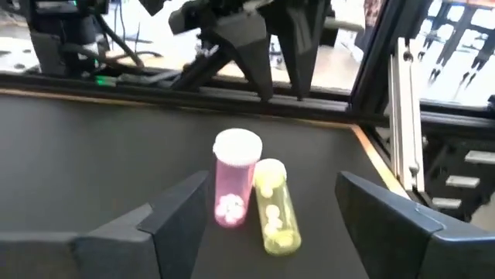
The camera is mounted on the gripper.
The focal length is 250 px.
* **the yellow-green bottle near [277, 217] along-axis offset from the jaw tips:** 3.8 centimeters.
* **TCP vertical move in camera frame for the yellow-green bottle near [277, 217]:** Down.
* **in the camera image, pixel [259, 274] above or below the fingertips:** Below.
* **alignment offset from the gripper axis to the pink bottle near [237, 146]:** Left: 1.7 centimeters, up: 0.4 centimeters.
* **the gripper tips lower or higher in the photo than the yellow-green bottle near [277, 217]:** Higher.
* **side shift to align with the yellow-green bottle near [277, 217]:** Right: 0.8 centimeters.
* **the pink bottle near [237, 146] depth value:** 14.3 centimeters.
